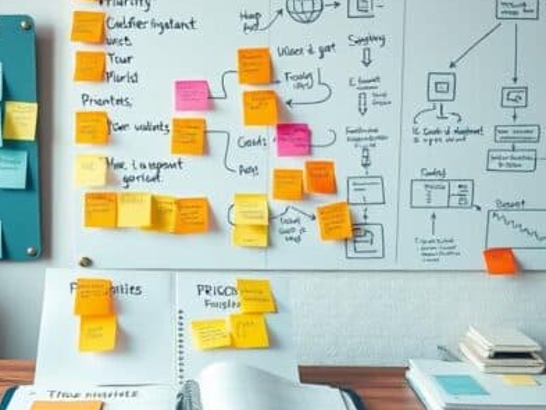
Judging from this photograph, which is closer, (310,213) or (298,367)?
(298,367)

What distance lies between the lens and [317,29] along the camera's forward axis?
224cm

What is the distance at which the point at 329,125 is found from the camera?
228 centimetres

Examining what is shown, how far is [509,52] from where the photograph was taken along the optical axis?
229cm

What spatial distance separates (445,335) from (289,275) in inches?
18.4

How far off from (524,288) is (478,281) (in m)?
0.13

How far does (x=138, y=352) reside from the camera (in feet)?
5.62

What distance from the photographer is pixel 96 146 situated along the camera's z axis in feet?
7.30

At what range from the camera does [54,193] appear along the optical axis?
88.2 inches

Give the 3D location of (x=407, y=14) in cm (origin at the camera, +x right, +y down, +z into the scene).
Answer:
(35, -50, 226)

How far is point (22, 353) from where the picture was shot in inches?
91.0

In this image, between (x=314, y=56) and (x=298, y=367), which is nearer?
(x=298, y=367)

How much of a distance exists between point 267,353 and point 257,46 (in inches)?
34.7

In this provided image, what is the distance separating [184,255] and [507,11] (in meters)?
1.07

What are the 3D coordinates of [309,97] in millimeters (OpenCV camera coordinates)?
(92, -288, 2267)

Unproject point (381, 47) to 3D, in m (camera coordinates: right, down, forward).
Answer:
(0.28, -0.42, 2.27)

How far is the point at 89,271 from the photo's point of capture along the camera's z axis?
1.76 metres

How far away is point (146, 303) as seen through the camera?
5.78 ft

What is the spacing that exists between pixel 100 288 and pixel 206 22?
83 cm

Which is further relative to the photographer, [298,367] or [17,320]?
[17,320]

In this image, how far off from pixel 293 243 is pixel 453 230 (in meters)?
0.44
